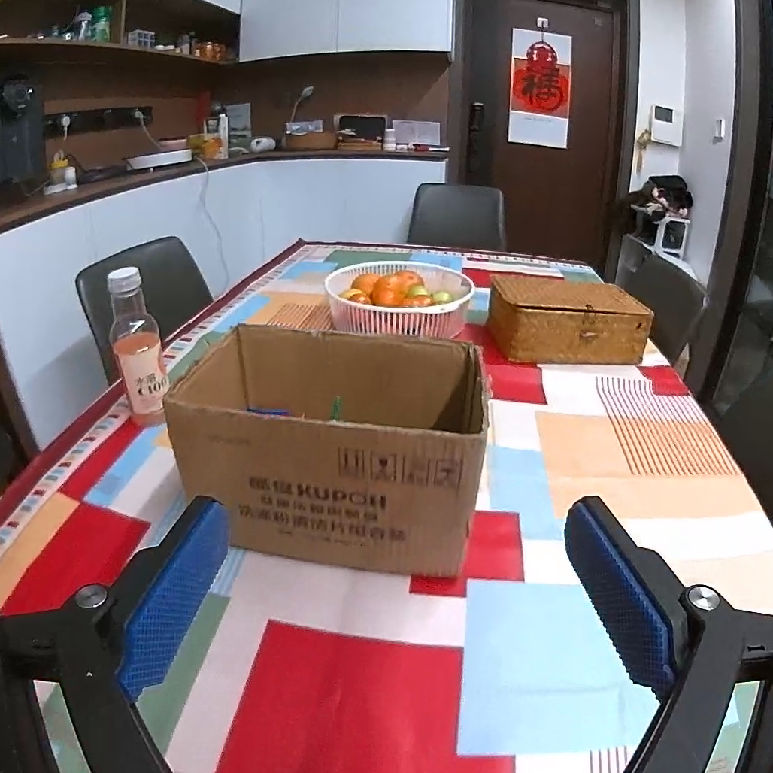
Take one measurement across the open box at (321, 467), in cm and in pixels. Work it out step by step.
Physical size ≈ 20.3 cm
Edge pixels: (314, 562), (333, 332)
Size in pixels = √((333 - 314)² + (562 - 332)²) = 231 px
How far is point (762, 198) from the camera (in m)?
1.363
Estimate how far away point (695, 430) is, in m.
0.535
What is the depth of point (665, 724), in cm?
4.3
